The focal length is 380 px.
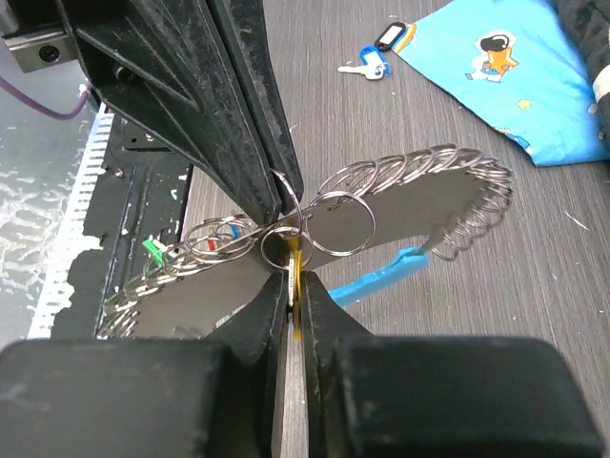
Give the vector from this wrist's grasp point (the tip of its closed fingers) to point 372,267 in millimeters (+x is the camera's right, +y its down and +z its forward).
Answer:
(68, 13, 192)

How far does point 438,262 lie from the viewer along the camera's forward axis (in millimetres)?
338

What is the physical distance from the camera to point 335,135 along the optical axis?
402 mm

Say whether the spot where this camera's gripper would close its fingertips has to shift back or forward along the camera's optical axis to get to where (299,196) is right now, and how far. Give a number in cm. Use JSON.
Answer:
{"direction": "back", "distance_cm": 3.8}

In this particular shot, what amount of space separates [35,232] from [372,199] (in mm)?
393

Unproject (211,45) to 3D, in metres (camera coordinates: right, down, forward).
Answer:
(-0.022, -0.046, 0.091)

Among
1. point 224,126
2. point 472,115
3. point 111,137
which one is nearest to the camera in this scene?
point 224,126

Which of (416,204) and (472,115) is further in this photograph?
(472,115)

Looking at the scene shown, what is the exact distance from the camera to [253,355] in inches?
2.57

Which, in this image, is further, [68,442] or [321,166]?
[321,166]

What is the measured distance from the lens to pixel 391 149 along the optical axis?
0.39 meters

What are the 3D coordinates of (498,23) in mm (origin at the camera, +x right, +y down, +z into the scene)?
(231, -244, 430)

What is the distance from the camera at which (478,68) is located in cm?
41.1

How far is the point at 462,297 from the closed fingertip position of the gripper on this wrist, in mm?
229

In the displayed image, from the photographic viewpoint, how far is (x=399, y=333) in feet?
1.04

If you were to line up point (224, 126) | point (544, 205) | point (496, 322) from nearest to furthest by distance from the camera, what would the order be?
point (224, 126) < point (496, 322) < point (544, 205)

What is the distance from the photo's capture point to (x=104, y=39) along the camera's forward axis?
0.359 ft

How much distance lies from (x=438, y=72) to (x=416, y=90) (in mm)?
34

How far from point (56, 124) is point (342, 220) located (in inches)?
17.73

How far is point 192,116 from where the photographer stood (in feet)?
0.36

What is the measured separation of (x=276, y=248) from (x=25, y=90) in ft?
1.69

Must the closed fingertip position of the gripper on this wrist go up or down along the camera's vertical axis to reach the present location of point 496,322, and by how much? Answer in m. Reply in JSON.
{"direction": "down", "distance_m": 0.058}

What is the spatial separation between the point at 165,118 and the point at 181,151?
0.01 m

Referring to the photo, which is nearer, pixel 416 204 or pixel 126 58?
pixel 126 58

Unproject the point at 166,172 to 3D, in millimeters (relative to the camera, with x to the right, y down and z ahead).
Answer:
(-144, -66, 402)

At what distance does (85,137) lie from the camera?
429 mm

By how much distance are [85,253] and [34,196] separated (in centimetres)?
10.2
